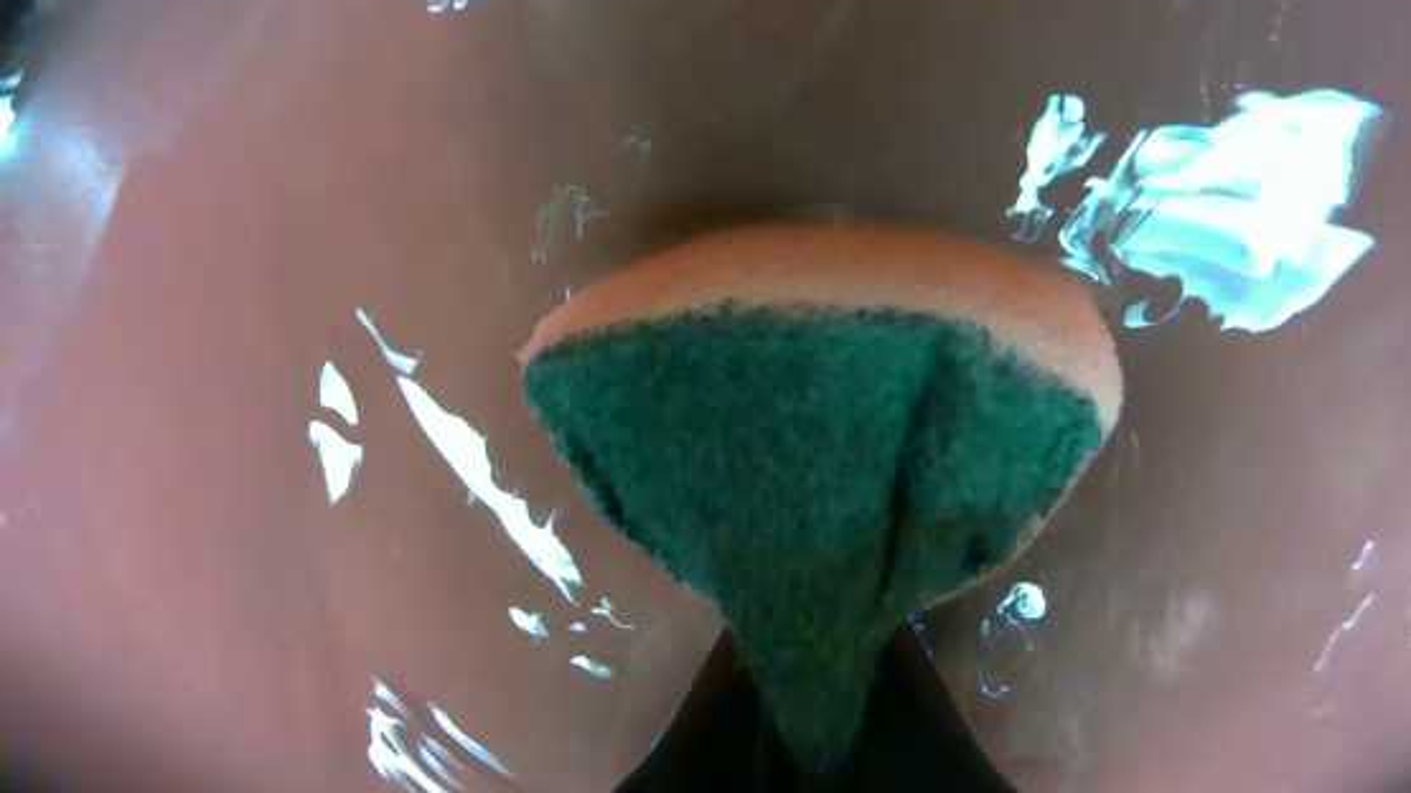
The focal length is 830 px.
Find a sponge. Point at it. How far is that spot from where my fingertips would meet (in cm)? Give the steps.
Where the fingertips would meet: at (810, 631), depth: about 9.5 cm
Sponge: at (822, 390), depth: about 6.7 cm
Ahead = object depth - fingertip depth = 6.7 - 9.5 = -2.8 cm
Right of the fingertips: about 0.1 cm
Down from the fingertips: about -3.0 cm
Distance = sqrt(ahead^2 + right^2 + down^2) = sqrt((-2.8)^2 + 0.1^2 + (-3.0)^2) = 4.1 cm
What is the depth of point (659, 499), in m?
0.071
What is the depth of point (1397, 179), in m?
0.079
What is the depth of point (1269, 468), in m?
0.089
